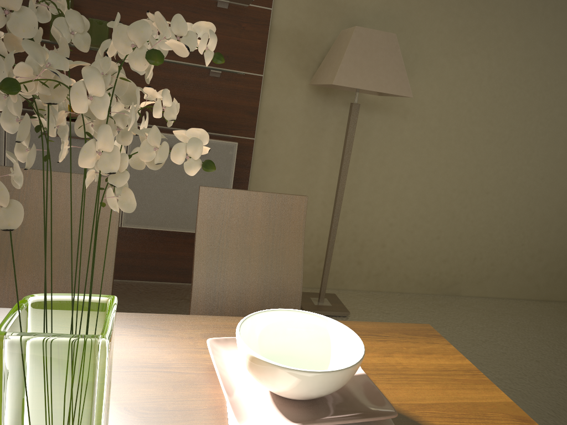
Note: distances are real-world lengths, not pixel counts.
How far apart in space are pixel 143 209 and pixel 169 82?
0.81 metres

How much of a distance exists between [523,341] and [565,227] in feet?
4.16

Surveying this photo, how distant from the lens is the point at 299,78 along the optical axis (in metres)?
3.24

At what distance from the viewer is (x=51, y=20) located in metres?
2.62

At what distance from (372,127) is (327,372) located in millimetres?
2843

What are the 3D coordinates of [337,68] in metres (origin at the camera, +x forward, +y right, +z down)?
(2.77, 0.30, -0.81)

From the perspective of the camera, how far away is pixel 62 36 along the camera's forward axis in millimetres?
436

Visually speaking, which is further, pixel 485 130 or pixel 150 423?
pixel 485 130

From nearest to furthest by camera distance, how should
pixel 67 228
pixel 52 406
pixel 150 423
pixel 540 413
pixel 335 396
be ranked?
pixel 52 406, pixel 150 423, pixel 335 396, pixel 67 228, pixel 540 413

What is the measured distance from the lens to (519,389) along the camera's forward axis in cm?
263

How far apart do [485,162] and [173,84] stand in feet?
7.66

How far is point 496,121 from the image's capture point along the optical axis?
3.63 metres

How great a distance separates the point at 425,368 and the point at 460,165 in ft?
9.41

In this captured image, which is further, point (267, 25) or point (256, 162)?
point (256, 162)

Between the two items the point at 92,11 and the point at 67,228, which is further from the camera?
the point at 92,11

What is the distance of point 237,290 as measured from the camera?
5.02 feet

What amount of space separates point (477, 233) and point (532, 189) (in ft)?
1.83

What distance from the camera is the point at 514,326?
3.49m

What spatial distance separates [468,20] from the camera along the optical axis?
3.39 metres

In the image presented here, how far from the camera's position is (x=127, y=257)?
324 cm

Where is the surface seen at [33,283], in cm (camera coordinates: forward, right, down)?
(138, -70, 20)

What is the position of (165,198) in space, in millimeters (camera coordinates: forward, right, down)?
(2855, -687, -82)

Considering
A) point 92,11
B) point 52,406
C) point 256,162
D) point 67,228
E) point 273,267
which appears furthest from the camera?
point 256,162
